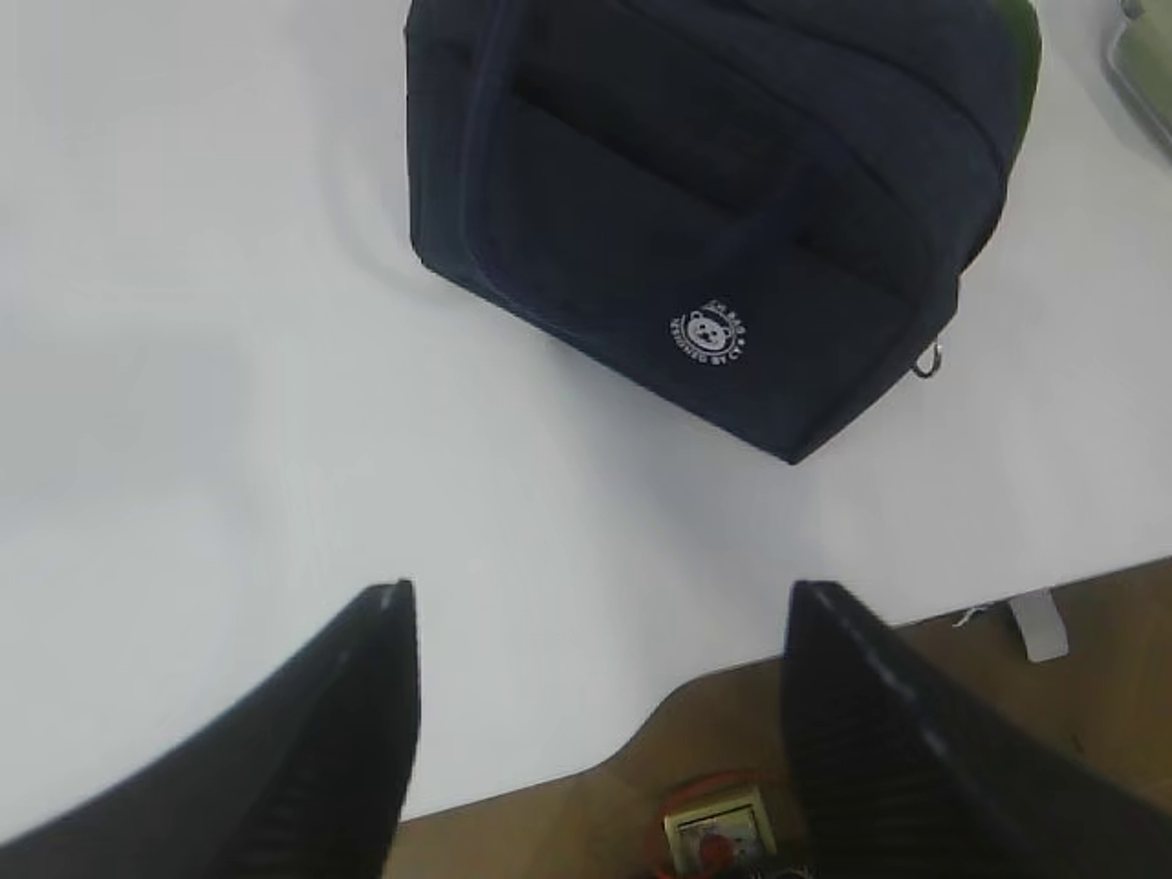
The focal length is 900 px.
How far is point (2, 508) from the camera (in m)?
0.404
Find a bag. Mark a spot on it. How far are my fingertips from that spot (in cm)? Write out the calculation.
Where the fingertips would meet: pixel (606, 675), depth ~ 12.0 cm
Bag: pixel (735, 182), depth ~ 32.8 cm
Ahead = object depth - fingertip depth = 32.8 - 12.0 = 20.8 cm
Right of the fingertips ~ 5.1 cm
Down from the fingertips ~ -11.8 cm
Distance = sqrt(ahead**2 + right**2 + down**2) = sqrt(20.8**2 + 5.1**2 + (-11.8)**2) = 24.5 cm
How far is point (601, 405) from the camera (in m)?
0.437
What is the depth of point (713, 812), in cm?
93.4
